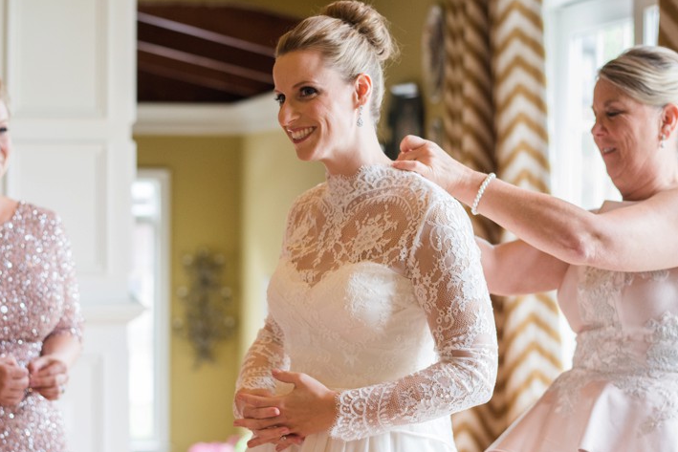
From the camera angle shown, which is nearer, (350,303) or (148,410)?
(350,303)

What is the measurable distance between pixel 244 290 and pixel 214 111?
183 centimetres

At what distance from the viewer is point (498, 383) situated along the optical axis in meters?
4.12

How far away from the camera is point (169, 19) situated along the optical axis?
779 cm

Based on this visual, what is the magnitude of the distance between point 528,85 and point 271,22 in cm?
389

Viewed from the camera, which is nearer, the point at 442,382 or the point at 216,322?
the point at 442,382

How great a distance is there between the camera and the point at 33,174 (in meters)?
4.73

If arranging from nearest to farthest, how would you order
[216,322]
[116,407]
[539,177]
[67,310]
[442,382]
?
[442,382] → [67,310] → [539,177] → [116,407] → [216,322]

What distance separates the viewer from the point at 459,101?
173 inches

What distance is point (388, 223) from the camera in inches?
69.1

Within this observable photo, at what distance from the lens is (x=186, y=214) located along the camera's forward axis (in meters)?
10.9

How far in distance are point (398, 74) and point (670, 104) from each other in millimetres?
3932

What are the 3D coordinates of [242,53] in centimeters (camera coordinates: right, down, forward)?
(-79, -142, 882)

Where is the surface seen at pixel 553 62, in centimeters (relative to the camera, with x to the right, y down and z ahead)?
(82, -63, 416)

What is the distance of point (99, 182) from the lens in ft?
15.7

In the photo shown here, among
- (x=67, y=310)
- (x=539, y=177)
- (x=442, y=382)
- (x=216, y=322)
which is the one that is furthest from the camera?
(x=216, y=322)

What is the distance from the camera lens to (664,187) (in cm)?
199

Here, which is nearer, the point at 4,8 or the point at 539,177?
the point at 539,177

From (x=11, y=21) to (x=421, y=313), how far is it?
138 inches

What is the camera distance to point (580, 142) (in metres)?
4.04

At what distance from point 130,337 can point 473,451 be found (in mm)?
7003

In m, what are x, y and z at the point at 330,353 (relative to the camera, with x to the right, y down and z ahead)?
(-0.01, 0.21, 1.79)

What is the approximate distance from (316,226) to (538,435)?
1.99 ft
